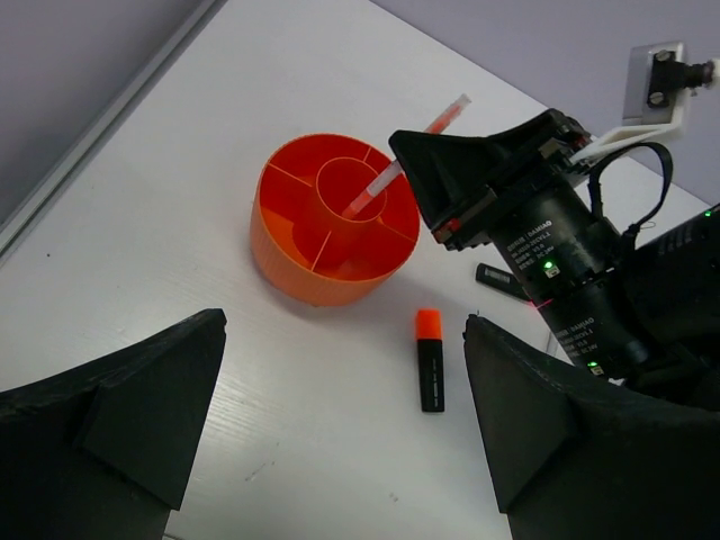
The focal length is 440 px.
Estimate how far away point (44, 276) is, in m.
0.374
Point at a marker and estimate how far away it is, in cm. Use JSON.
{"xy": [429, 326], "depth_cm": 46.1}
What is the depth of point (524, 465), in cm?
9.4
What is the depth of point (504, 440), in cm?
10.8
